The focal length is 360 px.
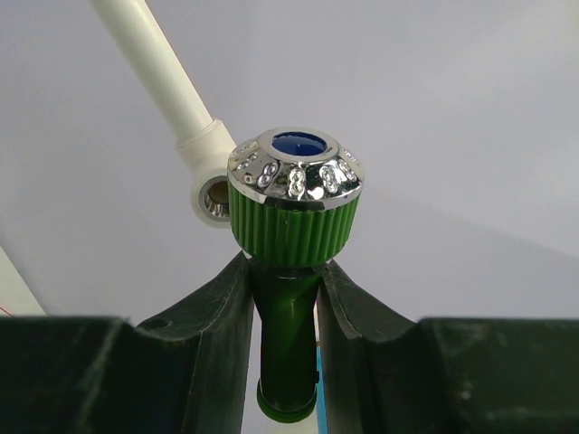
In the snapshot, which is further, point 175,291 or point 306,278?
point 175,291

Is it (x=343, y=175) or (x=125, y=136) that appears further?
(x=125, y=136)

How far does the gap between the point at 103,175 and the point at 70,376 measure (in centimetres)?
57.4

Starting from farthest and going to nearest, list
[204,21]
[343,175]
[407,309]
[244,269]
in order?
[407,309] > [204,21] > [244,269] > [343,175]

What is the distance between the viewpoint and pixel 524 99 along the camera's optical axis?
557 mm

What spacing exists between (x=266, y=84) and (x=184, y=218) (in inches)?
9.44

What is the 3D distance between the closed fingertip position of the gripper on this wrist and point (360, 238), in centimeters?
43.2

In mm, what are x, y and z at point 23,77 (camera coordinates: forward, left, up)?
(511, 391, 203)

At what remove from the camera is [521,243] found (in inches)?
22.93

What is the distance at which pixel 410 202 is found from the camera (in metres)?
0.564

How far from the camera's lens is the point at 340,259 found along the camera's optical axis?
22.35 inches

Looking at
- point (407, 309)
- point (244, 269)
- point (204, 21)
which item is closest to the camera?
point (244, 269)

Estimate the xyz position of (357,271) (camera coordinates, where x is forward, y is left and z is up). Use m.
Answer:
(0.572, -0.108, -0.089)

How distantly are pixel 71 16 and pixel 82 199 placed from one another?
0.866 feet

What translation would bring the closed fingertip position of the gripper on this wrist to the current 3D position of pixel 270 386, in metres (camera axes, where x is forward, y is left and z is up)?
(-0.028, 0.004, -0.041)

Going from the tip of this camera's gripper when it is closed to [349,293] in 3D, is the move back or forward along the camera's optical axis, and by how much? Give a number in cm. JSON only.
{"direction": "back", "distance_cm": 5.4}

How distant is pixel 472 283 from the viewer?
0.584 m

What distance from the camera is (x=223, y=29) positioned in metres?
0.520

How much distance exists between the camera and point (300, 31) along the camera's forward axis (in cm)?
52.7

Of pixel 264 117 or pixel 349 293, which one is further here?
pixel 264 117

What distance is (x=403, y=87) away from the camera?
544mm

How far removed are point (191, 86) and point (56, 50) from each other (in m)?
0.447

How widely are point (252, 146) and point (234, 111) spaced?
0.462 m

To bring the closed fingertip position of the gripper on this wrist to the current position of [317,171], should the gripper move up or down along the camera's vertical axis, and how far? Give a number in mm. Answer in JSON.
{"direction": "up", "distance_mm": 30}

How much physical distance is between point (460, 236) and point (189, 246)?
0.435 meters

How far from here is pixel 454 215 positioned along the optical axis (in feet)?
1.870

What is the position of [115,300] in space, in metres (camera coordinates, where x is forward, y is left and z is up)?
(0.556, 0.277, -0.133)
